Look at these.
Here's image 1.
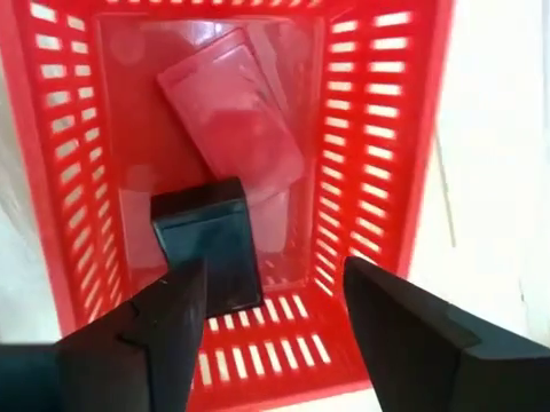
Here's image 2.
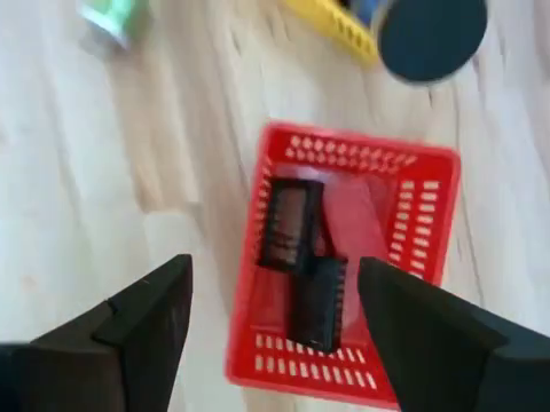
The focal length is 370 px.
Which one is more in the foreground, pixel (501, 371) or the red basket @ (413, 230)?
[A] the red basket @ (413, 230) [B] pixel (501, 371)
B
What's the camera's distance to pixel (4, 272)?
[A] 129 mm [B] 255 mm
B
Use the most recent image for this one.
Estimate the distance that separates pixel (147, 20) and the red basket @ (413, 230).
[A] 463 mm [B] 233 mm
B
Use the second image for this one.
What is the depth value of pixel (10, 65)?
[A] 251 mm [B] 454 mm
A
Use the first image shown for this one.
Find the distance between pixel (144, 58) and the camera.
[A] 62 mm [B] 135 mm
B
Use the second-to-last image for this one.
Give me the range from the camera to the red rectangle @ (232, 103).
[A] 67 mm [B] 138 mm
B
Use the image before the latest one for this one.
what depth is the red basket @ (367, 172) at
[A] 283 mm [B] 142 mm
B
